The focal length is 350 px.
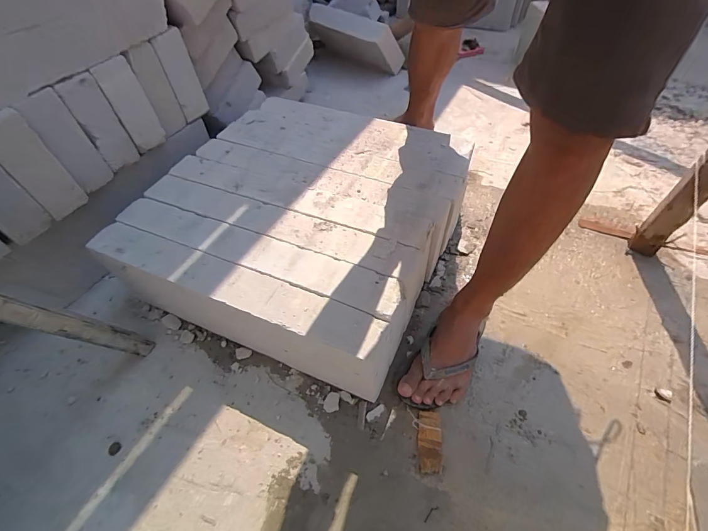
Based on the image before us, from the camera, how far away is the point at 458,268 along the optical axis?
838 mm

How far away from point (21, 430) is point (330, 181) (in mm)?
732

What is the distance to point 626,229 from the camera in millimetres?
876

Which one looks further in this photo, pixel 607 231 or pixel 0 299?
pixel 607 231

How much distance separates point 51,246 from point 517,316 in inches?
37.26

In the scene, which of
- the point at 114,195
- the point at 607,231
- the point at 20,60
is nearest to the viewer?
the point at 20,60

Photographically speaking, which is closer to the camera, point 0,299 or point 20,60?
point 0,299

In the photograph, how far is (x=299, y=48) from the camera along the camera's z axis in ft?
3.779

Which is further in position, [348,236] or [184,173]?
[184,173]

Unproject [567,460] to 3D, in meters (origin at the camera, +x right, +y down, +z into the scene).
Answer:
(0.353, 0.323, 0.585)

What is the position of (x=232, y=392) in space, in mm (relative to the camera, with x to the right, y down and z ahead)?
(-231, 242, 671)

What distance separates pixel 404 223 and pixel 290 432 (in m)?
0.428

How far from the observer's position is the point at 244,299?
574 millimetres

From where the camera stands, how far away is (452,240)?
0.880 m

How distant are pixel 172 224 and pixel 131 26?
0.403 m

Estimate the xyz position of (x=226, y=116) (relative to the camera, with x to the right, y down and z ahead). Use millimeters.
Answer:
(-365, -426, 1010)

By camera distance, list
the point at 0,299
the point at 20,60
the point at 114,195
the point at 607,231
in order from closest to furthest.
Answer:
the point at 0,299, the point at 20,60, the point at 114,195, the point at 607,231

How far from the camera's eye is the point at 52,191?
659 mm

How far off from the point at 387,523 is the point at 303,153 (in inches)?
28.77

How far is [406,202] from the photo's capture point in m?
0.694

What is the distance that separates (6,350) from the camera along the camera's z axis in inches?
28.49

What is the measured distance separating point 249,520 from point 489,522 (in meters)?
0.369

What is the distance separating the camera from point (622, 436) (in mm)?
608
